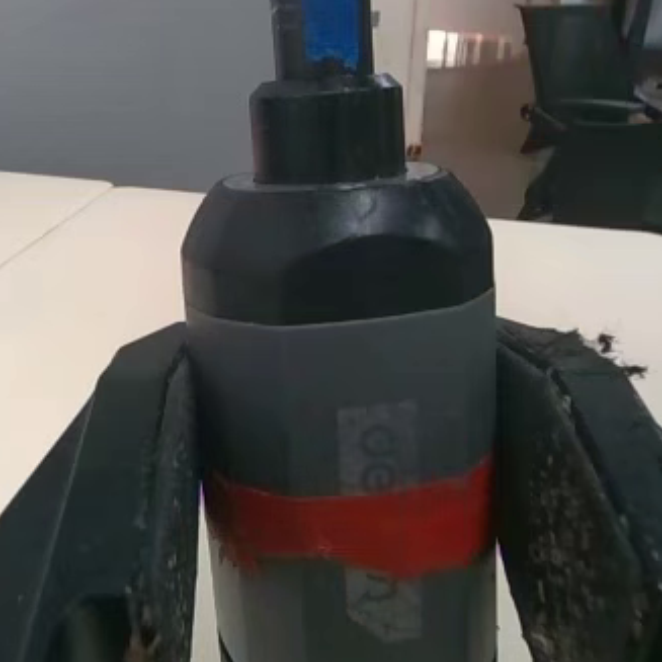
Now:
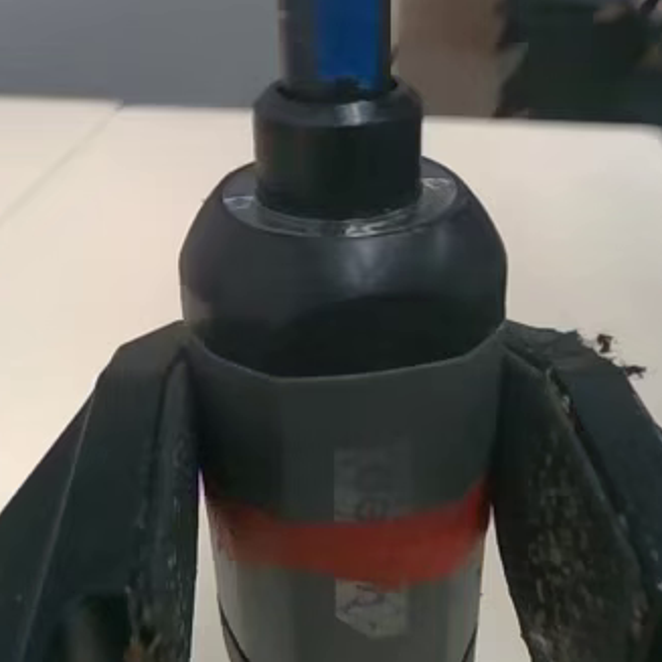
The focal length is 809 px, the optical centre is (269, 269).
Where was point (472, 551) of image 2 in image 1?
on the gripper
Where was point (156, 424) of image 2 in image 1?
on the gripper
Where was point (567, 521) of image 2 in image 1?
on the gripper
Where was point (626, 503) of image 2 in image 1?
on the gripper
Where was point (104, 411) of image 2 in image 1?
on the gripper
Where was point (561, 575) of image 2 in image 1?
on the gripper
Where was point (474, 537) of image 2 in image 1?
on the gripper
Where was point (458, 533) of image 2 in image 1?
on the gripper
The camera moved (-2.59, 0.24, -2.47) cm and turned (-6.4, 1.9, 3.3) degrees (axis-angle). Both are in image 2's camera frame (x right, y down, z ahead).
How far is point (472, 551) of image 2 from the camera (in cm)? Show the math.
Same point in image 1: it moves with the camera, so can't triangulate
Depth by eye: about 8.5 cm
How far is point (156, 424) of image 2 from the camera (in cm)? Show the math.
Same point in image 1: it moves with the camera, so can't triangulate
Depth by eye: about 7.2 cm
